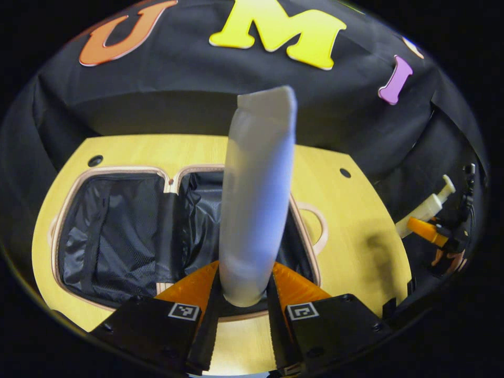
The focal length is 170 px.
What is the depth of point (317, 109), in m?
0.417
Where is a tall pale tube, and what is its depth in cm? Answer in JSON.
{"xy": [256, 194], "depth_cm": 7.3}
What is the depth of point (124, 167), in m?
0.257
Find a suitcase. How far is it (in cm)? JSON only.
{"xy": [122, 230], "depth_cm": 19.8}
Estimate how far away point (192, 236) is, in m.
0.260
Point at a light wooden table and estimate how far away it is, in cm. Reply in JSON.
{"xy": [363, 209], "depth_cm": 42.8}
